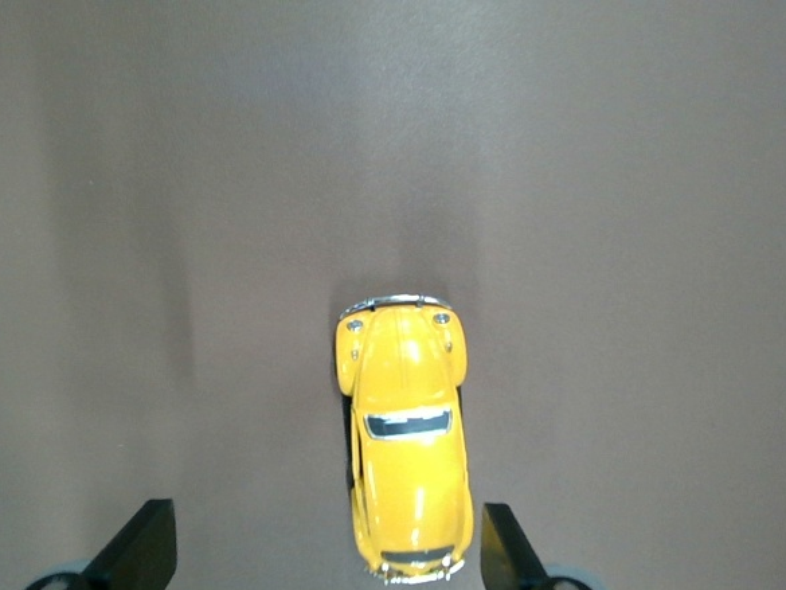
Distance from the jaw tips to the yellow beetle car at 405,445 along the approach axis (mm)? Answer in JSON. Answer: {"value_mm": 13}
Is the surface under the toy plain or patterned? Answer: Plain, with faint shadows
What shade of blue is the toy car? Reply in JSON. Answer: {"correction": "The toy car is not blue", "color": "yellow"}
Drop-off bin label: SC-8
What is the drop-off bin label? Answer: SC-8
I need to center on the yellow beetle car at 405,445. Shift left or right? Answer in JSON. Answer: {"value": "right"}
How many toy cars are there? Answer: One
